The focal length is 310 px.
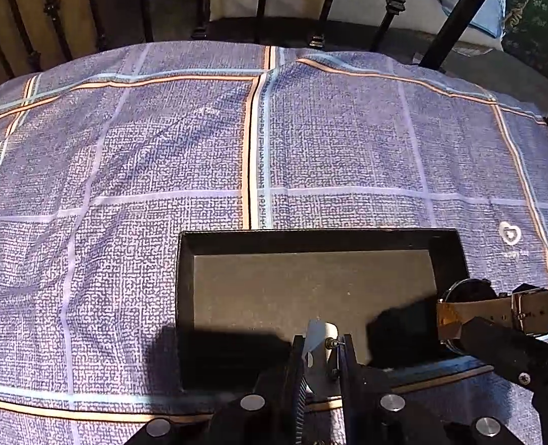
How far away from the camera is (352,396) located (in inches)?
2.99

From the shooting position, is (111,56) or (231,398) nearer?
(231,398)

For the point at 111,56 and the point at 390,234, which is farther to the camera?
the point at 111,56

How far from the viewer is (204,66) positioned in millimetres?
302

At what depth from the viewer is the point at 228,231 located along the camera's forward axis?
185 millimetres

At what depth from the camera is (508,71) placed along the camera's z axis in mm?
1298

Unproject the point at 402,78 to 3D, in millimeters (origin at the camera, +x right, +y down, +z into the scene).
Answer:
(141, -175, 316)

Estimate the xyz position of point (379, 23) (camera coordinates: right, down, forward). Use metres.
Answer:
(0.310, -0.674, 0.832)

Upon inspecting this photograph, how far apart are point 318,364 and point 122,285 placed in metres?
0.159

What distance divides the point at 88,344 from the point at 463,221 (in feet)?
1.085

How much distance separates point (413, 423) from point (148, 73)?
0.361 metres

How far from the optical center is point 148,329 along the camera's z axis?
19.2 cm

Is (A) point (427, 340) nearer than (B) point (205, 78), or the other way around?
(A) point (427, 340)

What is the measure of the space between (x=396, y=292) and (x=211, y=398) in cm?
15.6

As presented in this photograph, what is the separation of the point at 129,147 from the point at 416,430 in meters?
0.277

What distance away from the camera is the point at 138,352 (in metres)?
0.181

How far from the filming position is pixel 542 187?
27.6cm

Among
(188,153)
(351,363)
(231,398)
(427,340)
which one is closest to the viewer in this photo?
(351,363)

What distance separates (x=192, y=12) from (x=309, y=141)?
4.335 ft

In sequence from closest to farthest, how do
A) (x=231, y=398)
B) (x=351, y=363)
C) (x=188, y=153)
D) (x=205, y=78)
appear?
(x=351, y=363) → (x=231, y=398) → (x=188, y=153) → (x=205, y=78)

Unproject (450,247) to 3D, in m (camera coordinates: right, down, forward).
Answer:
(0.132, 0.016, 0.206)

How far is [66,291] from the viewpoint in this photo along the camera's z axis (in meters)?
0.193

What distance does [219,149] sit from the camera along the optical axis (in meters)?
0.260
